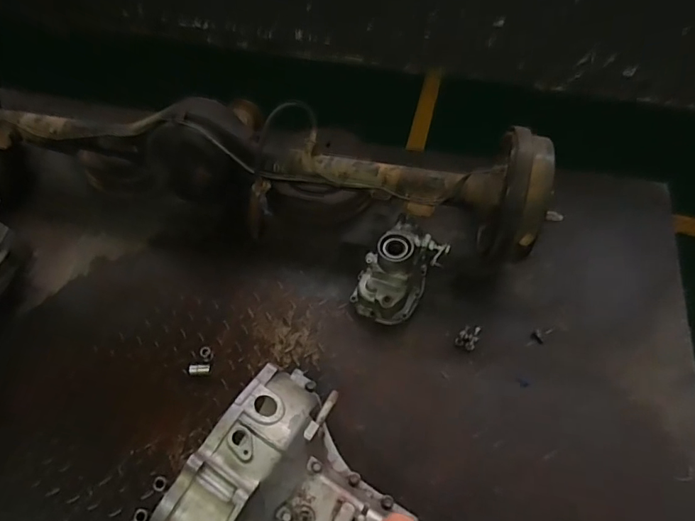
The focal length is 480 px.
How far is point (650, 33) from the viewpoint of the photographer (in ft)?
7.154

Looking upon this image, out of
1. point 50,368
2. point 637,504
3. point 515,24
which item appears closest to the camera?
point 637,504

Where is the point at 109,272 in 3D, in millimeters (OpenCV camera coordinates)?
(-532, 28, 1037)

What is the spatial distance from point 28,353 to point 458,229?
0.936 meters

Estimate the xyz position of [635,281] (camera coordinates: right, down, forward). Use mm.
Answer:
(561, 41, 1007)

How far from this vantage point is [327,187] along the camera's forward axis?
1086mm

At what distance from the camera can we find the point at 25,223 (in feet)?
3.335

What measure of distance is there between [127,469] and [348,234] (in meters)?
0.665

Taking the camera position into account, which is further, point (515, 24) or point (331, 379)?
point (515, 24)

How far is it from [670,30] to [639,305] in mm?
1755

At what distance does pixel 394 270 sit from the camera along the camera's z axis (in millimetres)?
934

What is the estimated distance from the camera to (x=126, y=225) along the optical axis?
3.608ft

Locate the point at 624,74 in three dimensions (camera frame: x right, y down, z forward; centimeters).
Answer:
(124.9, -84.4, 233.0)

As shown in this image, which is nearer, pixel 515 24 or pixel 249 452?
pixel 249 452

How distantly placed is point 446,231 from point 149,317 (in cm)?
67.8

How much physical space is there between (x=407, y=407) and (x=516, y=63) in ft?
6.554

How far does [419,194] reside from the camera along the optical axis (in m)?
0.968

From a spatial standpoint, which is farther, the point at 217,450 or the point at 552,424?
the point at 552,424

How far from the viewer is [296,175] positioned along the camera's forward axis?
1023 mm

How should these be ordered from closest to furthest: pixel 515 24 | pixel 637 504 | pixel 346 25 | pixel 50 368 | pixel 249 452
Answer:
pixel 249 452
pixel 637 504
pixel 50 368
pixel 515 24
pixel 346 25

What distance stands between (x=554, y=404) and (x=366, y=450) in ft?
1.143

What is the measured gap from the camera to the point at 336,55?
2.565 metres

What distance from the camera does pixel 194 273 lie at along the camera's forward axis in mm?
1048
